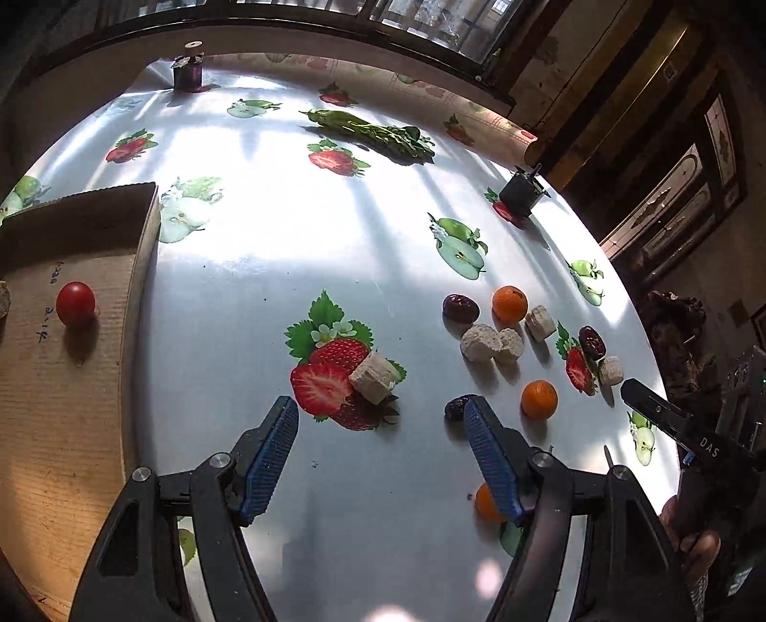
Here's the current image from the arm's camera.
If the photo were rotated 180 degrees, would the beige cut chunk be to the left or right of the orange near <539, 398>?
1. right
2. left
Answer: 1.
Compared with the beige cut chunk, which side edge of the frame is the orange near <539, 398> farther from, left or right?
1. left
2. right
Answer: 1.
